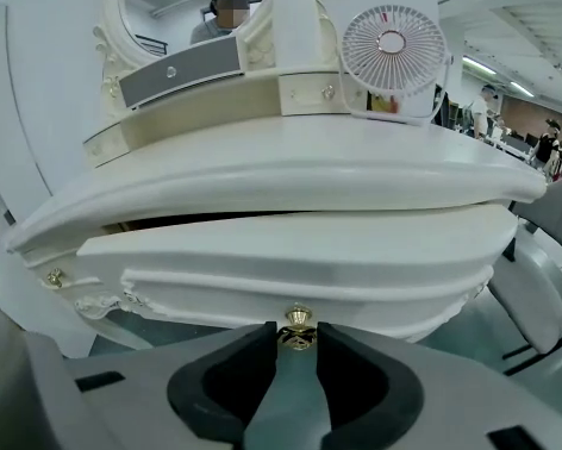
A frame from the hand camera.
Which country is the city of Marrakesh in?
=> Marrakesh is in Morocco.
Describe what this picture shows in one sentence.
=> A gripper with black fingertips is at the front of an ornate white dressing table with a mirror, drawers and a small white fan on top, in a room with people in the background.
Is point (x=151, y=235) nearer the camera than point (x=275, y=189), or is it the reverse?
=> point (x=275, y=189)
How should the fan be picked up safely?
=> Gently by its stand, not the grille.
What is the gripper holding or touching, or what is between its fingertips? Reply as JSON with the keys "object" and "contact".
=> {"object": "gold knob on the front of a white drawer", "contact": "at or between the fingertips, firm grip not certain"}
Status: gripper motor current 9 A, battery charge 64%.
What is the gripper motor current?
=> 9 A
